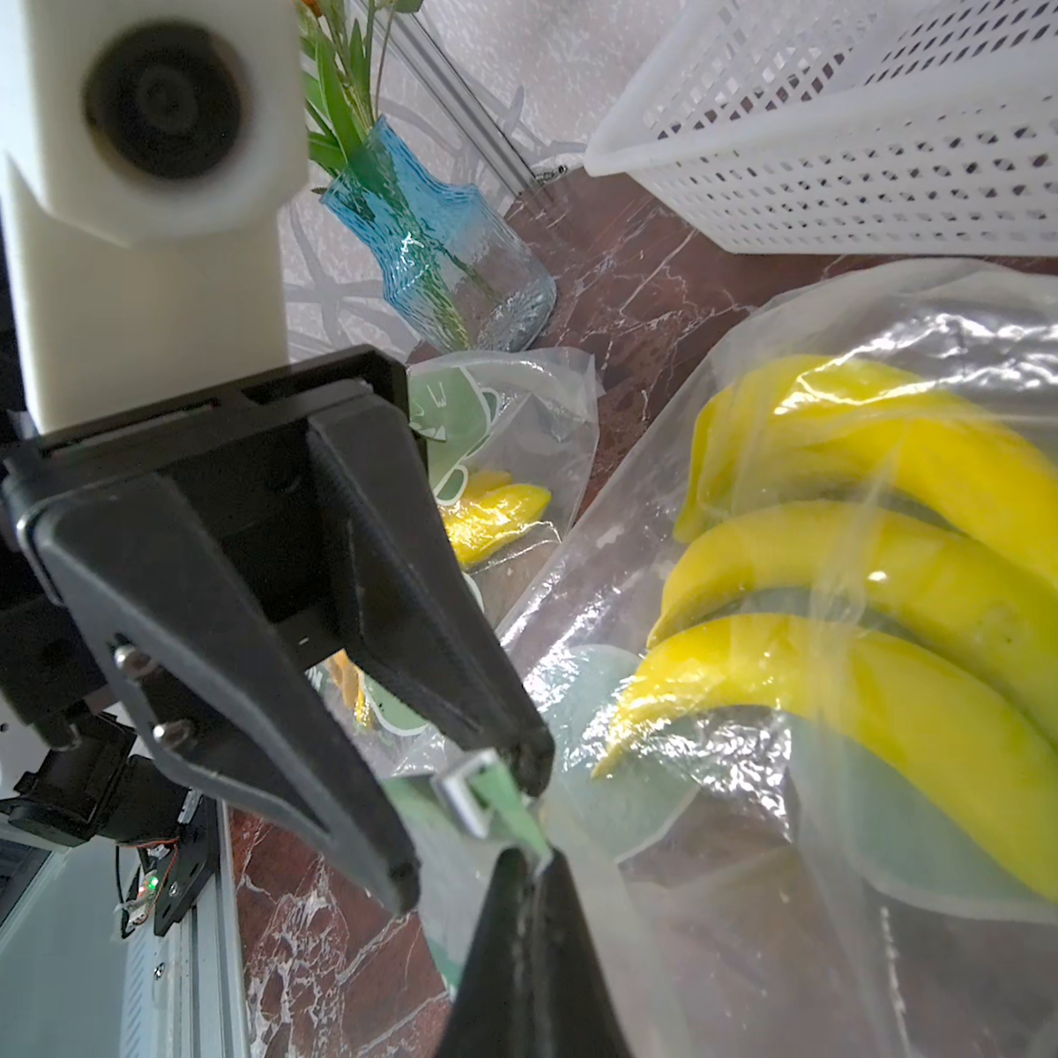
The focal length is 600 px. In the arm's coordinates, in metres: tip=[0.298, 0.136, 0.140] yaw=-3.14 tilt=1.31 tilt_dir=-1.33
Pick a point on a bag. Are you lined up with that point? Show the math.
Bag: at (948, 637)
Where the gripper would land if it went straight down: (846, 992)
Gap right in the image ≈ 0.063 m
Gap up in the image ≈ 0.064 m
Image right, in the arm's axes = (cos(yaw), sin(yaw)) = (cos(-3.14), sin(-3.14)) = (-1.000, -0.002)
Image up, in the arm's axes = (-sin(yaw), cos(yaw)) = (0.002, -1.000)
Move = gap right · image right + gap up · image up = 0.063 · (-1.000, -0.002) + 0.064 · (0.002, -1.000) = (-0.063, -0.064) m
New position = tip + move = (0.298, 0.136) + (-0.063, -0.064) = (0.235, 0.072) m
Length of the move = √((-0.063)² + (-0.064)²) = 0.090 m
Lined up (within 0.02 m)? 0.090 ≥ 0.02, so no
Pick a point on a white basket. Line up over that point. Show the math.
White basket: at (824, 126)
Where the gripper would land if it went straight down: (846, 992)
Gap right in the image ≈ 0.104 m, after correcting for the viewing angle (in raw pixels, the point is left of the landing spot)
Gap up in the image ≈ 0.211 m
Image right, in the arm's axes = (cos(yaw), sin(yaw)) = (cos(-3.14), sin(-3.14)) = (-1.000, -0.002)
Image up, in the arm's axes = (-sin(yaw), cos(yaw)) = (0.002, -1.000)
Move = gap right · image right + gap up · image up = 0.104 · (-1.000, -0.002) + 0.211 · (0.002, -1.000) = (-0.104, -0.211) m
New position = tip + move = (0.298, 0.136) + (-0.104, -0.211) = (0.194, -0.075) m
Length of the move = √((-0.104)² + (-0.211)²) = 0.235 m
Lined up before moving (within 0.02 m)? 0.235 ≥ 0.02, so no
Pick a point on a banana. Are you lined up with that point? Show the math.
Banana: at (848, 677)
Where the gripper would land if it went straight down: (846, 992)
Gap right in the image ≈ 0.037 m
Gap up in the image ≈ 0.062 m
Image right, in the arm's axes = (cos(yaw), sin(yaw)) = (cos(-3.14), sin(-3.14)) = (-1.000, -0.002)
Image up, in the arm's axes = (-sin(yaw), cos(yaw)) = (0.002, -1.000)
Move = gap right · image right + gap up · image up = 0.037 · (-1.000, -0.002) + 0.062 · (0.002, -1.000) = (-0.037, -0.062) m
New position = tip + move = (0.298, 0.136) + (-0.037, -0.062) = (0.261, 0.074) m
Length of the move = √((-0.037)² + (-0.062)²) = 0.072 m
Lined up (within 0.02 m)? 0.072 ≥ 0.02, so no
